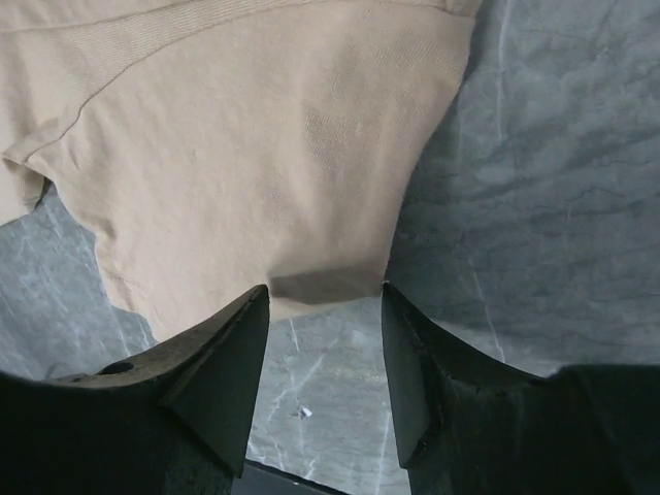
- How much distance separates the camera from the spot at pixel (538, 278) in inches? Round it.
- roughly 5 inches
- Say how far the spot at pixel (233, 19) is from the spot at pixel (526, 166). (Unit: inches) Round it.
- roughly 4 inches
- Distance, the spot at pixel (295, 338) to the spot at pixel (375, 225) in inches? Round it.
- roughly 3 inches
